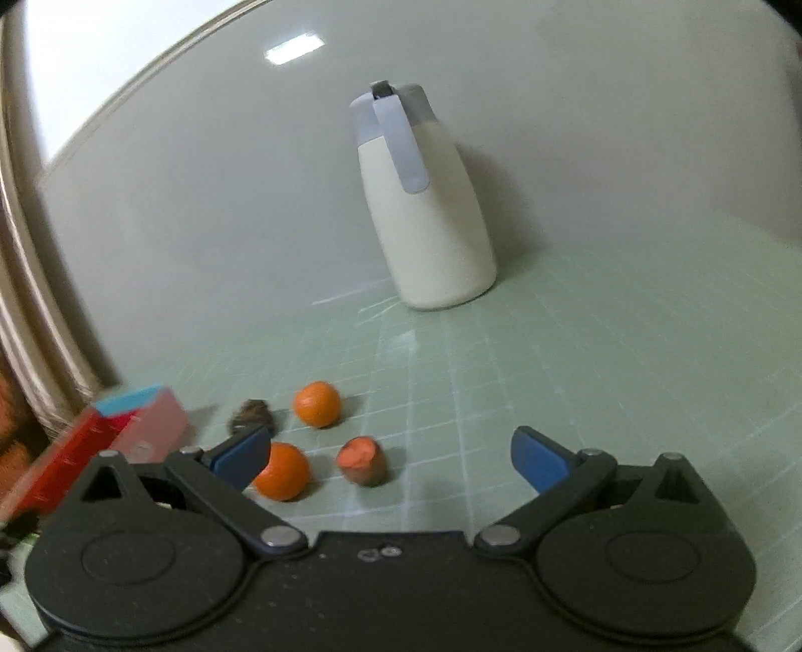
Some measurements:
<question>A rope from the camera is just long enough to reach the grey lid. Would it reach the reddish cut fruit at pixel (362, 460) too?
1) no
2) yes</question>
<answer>2)</answer>
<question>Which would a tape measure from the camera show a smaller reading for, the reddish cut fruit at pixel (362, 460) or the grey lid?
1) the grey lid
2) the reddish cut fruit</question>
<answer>2)</answer>
